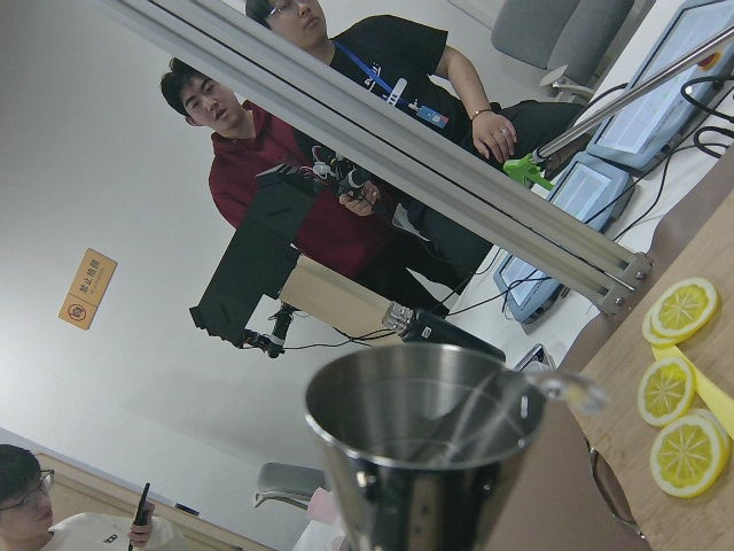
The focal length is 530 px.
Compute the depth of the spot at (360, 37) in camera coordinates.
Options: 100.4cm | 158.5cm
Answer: 158.5cm
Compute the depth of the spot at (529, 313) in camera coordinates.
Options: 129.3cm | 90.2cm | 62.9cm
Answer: 90.2cm
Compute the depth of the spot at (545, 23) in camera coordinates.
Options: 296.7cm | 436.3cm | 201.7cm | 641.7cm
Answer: 201.7cm
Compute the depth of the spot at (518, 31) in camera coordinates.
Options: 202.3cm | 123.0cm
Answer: 202.3cm
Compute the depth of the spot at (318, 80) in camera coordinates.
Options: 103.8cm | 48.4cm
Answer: 48.4cm
